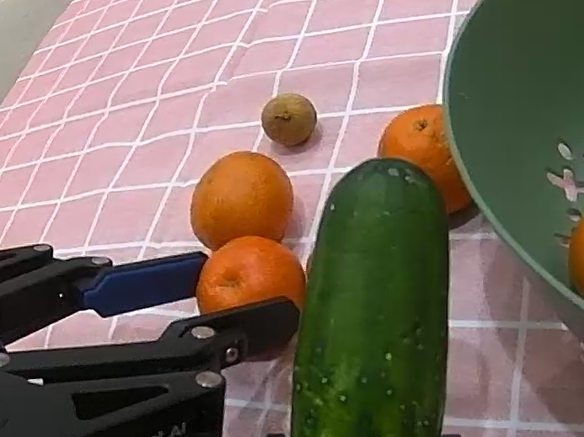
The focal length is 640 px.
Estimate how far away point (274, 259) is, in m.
0.237
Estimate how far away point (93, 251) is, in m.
0.342
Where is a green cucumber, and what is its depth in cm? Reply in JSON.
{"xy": [371, 362], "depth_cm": 11.9}
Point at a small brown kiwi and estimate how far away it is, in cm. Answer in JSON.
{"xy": [286, 119], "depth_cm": 30.9}
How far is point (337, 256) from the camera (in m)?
0.127
